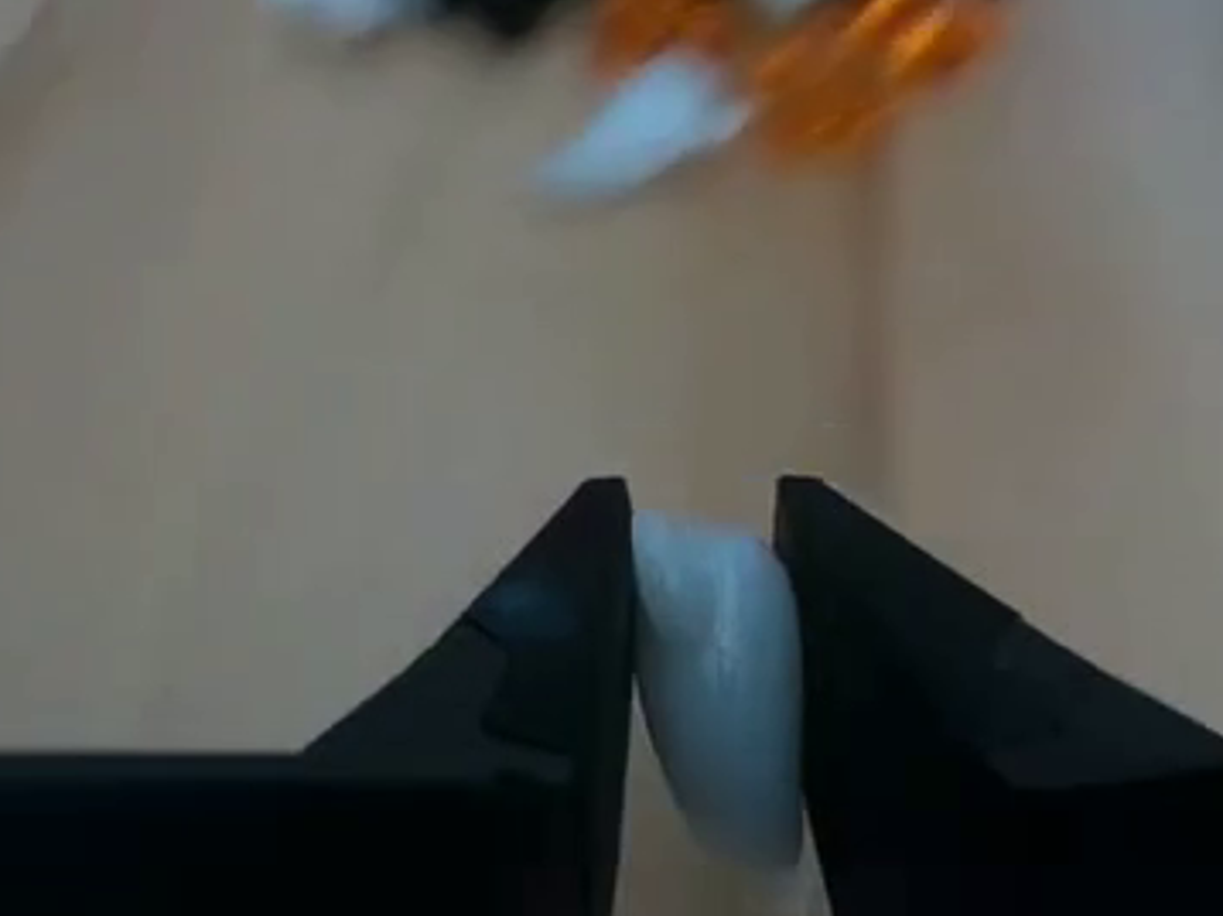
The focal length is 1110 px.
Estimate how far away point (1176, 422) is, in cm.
15.2
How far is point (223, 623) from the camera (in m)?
0.12
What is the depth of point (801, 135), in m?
0.17
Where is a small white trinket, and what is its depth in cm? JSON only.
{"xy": [719, 675], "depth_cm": 8.6}
